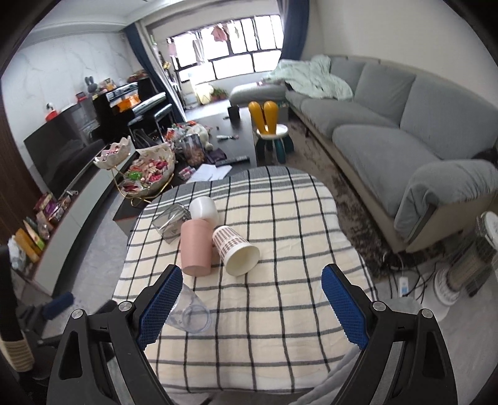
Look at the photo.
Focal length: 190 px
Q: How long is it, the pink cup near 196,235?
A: 11.9 centimetres
